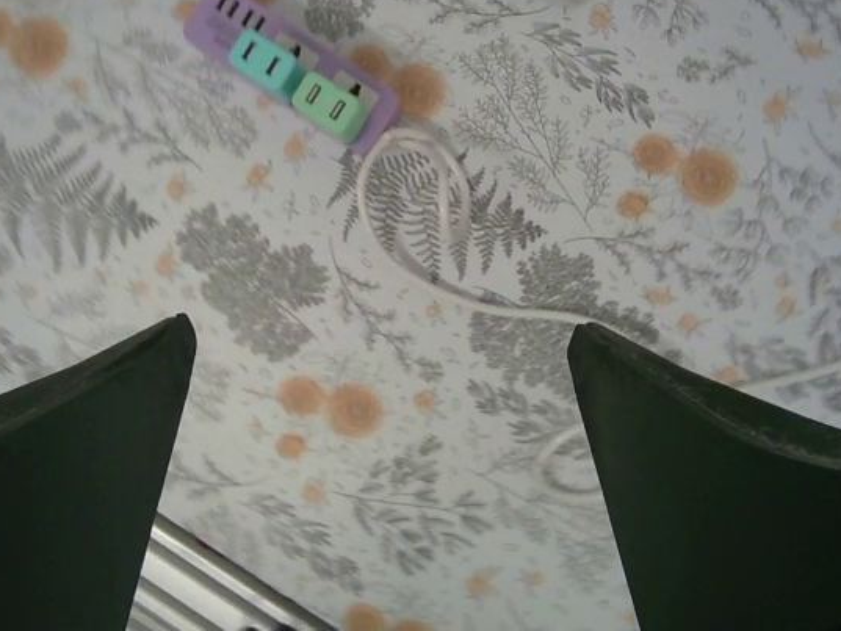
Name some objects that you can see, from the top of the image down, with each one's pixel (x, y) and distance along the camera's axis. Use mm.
teal block: [279, 72], 380 mm
teal block: [317, 97], 378 mm

